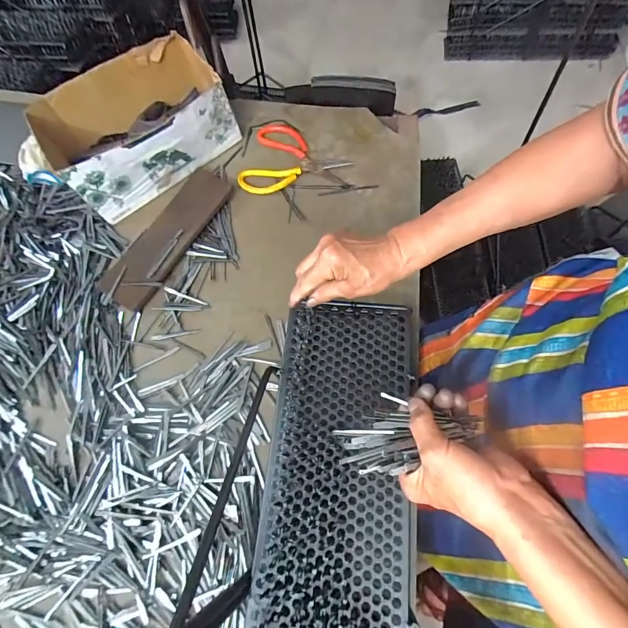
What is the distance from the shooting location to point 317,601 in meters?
0.33

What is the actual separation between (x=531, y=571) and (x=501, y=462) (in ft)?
0.23

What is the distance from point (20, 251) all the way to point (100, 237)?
131 mm

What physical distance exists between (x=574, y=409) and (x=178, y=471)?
1.362 feet

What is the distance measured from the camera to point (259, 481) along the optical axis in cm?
43.0

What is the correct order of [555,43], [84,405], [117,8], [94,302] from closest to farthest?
1. [84,405]
2. [94,302]
3. [117,8]
4. [555,43]

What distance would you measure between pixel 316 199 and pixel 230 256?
0.17 m

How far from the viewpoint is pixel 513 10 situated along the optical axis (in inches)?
48.66

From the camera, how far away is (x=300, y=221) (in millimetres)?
578

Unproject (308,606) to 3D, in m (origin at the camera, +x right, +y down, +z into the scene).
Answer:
(-0.005, 0.259, 0.325)

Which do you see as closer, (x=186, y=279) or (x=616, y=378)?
(x=616, y=378)

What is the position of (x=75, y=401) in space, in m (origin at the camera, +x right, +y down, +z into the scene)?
(-0.318, 0.117, 0.489)

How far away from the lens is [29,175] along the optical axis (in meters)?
0.65

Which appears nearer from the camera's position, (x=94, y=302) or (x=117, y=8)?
(x=94, y=302)

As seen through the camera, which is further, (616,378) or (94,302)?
(94,302)

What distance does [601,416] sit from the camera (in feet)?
0.78

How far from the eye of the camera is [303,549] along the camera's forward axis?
342mm

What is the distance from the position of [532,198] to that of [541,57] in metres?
1.45

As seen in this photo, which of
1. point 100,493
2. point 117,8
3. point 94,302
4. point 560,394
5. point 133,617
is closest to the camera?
point 560,394

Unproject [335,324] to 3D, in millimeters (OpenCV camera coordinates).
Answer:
(26, 12, 432)

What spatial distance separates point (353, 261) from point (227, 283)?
0.26m

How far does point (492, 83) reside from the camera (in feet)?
4.49

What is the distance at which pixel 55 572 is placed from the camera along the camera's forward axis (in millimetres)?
408
